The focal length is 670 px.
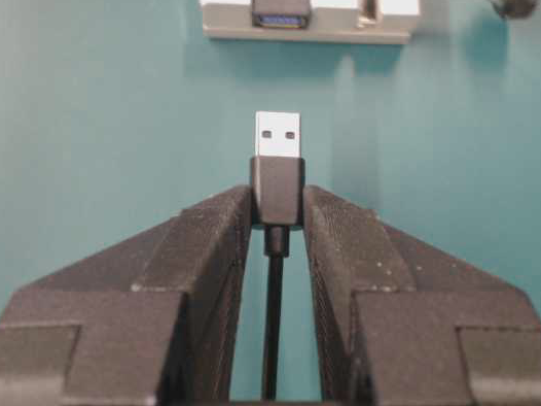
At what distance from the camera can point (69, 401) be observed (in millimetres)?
67

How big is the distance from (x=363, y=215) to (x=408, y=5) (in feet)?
0.339

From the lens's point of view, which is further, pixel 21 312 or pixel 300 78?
pixel 300 78

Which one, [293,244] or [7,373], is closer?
[7,373]

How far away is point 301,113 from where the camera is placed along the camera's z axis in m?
0.214

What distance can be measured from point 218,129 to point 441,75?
0.076 metres

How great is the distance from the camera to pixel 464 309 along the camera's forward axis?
81 mm

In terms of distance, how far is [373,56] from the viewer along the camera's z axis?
8.69 inches

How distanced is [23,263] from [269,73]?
0.316 ft

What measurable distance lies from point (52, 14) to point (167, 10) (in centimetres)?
3.7

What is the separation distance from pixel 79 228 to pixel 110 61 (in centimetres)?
5.6

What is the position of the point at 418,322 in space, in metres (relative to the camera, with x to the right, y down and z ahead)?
(0.018, 0.014, 0.079)

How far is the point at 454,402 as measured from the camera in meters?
0.067

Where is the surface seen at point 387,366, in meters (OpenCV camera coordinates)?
(0.013, 0.018, 0.072)

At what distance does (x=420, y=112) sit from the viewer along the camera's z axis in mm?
216

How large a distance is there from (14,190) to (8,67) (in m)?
0.041

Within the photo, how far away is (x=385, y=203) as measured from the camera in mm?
207

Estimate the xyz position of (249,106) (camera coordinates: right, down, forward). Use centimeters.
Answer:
(-0.7, -3.1, 21.4)

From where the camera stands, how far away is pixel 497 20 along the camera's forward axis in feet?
0.740

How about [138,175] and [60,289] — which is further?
[138,175]

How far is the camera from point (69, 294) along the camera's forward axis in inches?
3.29
